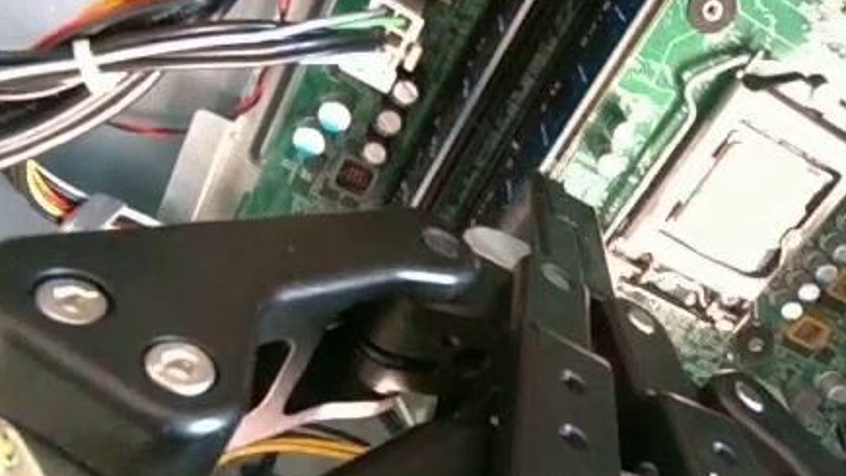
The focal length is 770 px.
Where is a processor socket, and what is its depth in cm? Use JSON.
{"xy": [730, 204], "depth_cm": 20.8}
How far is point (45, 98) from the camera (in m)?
0.141
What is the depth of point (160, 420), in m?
0.068
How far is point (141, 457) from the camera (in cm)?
6.9
